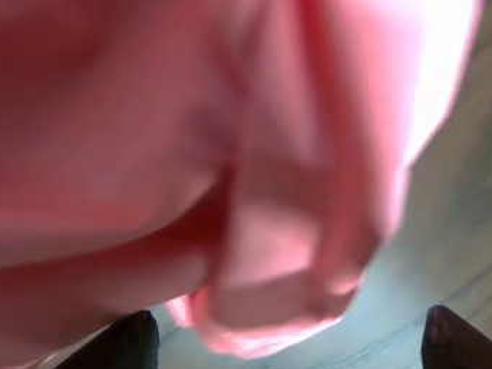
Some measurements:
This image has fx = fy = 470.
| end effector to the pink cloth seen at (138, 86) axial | 3.3 cm. |
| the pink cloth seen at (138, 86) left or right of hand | Left. |
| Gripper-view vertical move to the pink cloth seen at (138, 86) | Up. |
